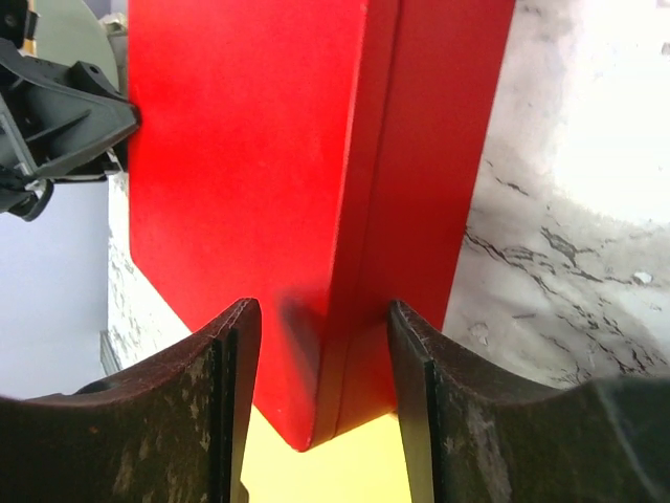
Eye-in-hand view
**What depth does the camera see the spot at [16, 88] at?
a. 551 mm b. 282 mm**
b.

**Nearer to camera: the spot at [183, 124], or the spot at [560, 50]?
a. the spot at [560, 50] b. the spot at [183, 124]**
a.

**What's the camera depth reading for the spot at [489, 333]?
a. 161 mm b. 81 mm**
a.

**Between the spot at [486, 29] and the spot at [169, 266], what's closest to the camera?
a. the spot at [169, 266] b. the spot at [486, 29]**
b.

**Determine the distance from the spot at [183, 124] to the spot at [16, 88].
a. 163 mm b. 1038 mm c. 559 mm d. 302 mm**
a.

